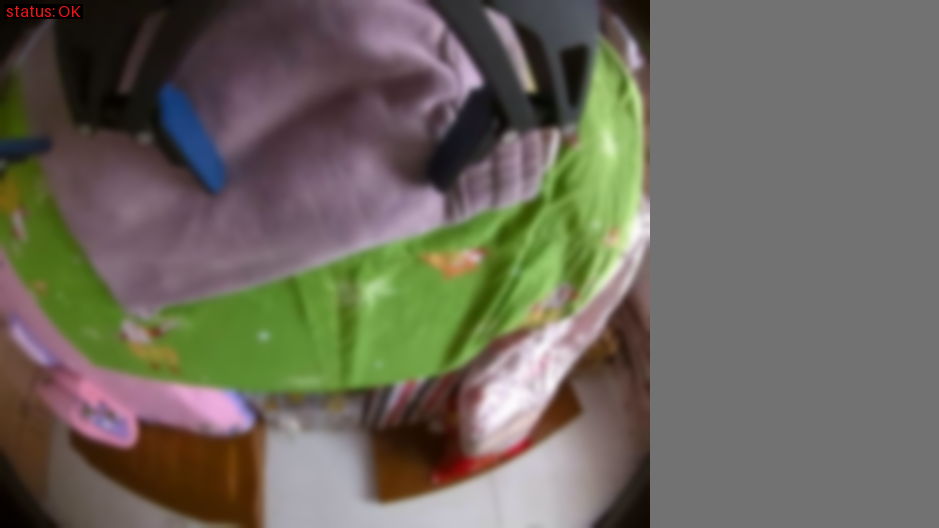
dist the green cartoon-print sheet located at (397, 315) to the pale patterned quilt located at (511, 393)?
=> approx 92.6 cm
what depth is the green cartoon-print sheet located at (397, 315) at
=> That's 24.3 cm.
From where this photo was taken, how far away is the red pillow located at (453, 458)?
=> 78.8 cm, roughly.
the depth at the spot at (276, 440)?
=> Depth: 116.1 cm.
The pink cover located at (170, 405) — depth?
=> Roughly 73.4 cm.
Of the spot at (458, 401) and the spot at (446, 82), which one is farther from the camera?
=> The spot at (458, 401), I'd say.
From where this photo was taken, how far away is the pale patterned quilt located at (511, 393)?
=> 68.5 cm or so.
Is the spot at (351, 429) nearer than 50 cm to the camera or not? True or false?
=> false
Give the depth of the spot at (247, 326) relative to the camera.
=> About 24.5 cm from the camera.
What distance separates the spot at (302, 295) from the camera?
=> Its depth is about 21.6 cm.
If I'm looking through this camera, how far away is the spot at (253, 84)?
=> Close to 7.6 cm.
